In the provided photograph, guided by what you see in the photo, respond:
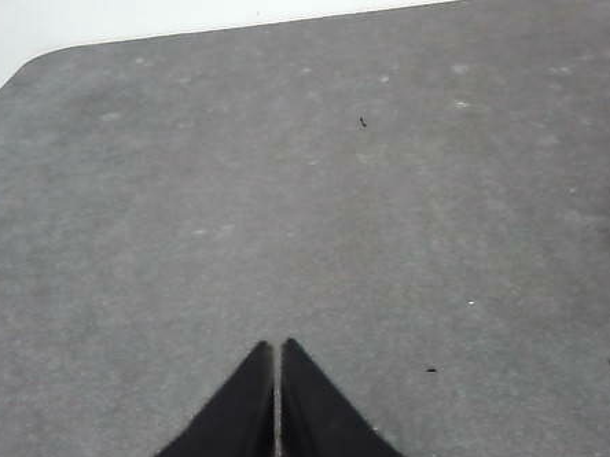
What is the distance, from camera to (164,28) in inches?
27.00

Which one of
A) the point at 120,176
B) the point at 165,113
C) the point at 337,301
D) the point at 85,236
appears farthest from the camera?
the point at 165,113

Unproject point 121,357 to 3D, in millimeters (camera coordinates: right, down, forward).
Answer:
(-86, 61, 291)

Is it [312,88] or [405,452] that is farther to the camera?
[312,88]

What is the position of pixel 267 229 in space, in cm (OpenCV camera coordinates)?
(-2.2, 0.1, 36.6)

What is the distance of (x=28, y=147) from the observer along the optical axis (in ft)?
1.60

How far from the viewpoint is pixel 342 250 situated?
34.4 cm

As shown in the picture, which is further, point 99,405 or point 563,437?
point 99,405

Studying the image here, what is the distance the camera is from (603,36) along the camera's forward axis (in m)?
0.56

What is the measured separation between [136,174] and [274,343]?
201 millimetres

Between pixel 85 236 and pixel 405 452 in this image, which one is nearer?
pixel 405 452

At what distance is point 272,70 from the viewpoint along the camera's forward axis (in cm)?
58.0

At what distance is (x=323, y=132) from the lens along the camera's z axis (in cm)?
46.3

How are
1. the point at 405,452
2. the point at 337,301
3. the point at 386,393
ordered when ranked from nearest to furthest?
the point at 405,452 < the point at 386,393 < the point at 337,301

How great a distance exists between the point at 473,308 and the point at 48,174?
0.31 metres

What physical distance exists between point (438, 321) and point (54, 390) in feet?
0.58

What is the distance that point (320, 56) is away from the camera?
0.59 m

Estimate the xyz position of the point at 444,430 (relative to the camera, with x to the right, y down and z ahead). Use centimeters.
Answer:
(5.3, 7.8, 24.6)

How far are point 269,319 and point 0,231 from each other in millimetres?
200

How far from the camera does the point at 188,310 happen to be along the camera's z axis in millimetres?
314

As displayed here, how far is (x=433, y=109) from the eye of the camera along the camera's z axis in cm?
47.7

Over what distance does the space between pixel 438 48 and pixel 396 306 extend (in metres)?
0.35

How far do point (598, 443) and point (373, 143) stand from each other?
0.26m
